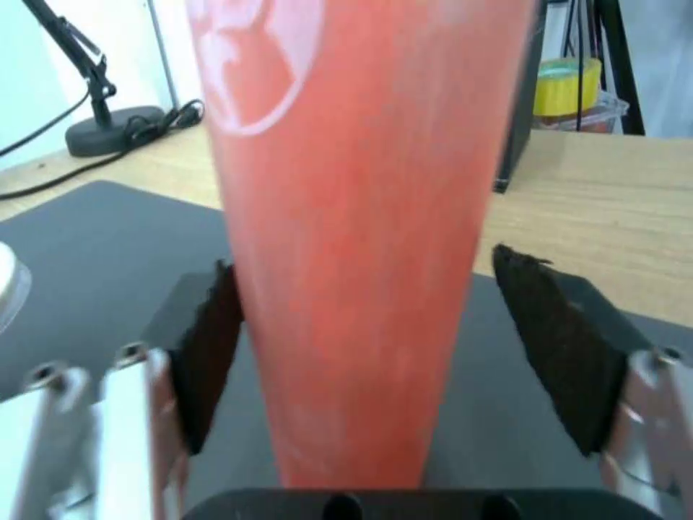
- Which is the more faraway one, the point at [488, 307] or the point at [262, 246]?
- the point at [488, 307]
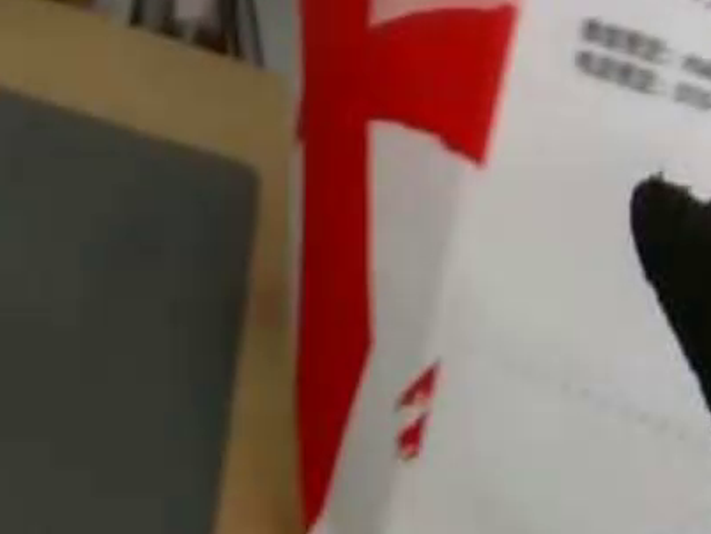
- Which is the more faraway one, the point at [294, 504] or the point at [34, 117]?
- the point at [34, 117]
